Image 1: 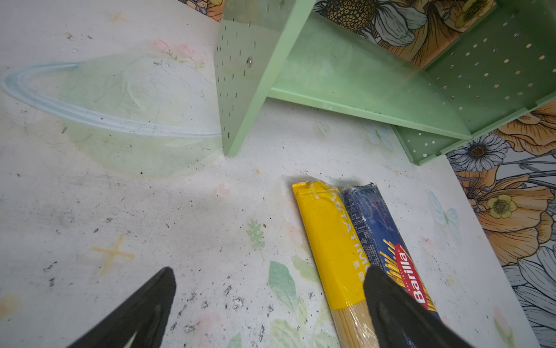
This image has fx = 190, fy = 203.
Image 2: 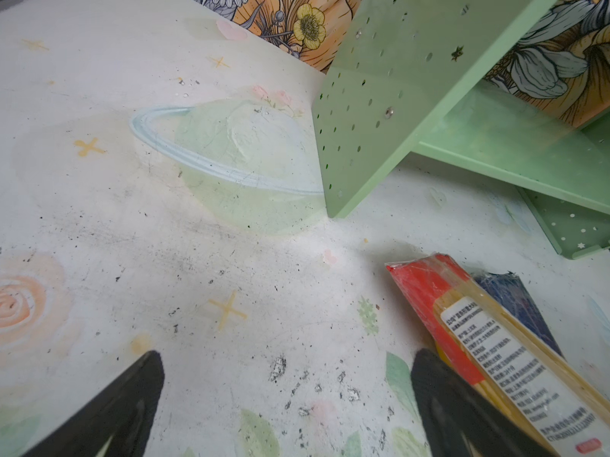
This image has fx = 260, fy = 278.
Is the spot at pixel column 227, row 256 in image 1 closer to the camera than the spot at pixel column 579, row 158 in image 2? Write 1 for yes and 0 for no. 1
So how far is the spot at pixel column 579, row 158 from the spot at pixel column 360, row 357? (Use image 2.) 0.433 m
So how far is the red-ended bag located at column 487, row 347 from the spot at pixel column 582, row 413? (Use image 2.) 0.052 m
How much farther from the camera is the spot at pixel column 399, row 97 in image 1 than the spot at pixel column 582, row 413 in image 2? 0.141 m
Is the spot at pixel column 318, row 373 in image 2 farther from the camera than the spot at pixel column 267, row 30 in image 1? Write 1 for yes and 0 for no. 1
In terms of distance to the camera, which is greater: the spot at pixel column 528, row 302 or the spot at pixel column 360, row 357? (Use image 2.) The spot at pixel column 528, row 302
